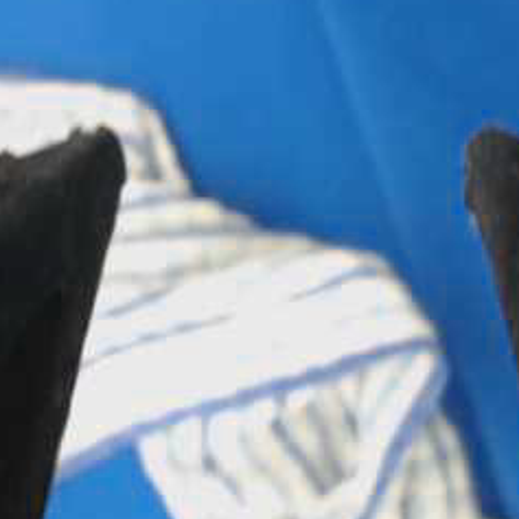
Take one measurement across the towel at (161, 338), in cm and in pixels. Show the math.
Actual span ≈ 10.4 cm
Edges: (66, 476), (246, 216)
Apparent span = √((246 − 66)² + (476 − 216)²) = 316 px
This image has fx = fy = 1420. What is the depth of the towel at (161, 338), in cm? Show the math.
Distance = focal length × actual span / apparent span = 1420 × 10.4 / 316 = 46.7 cm
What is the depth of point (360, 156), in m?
0.53
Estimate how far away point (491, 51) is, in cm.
55.3
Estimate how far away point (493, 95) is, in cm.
54.6
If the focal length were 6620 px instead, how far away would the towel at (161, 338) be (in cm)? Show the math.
Distance = focal length × actual span / apparent span = 6620 × 10.4 / 316 = 217.9 cm
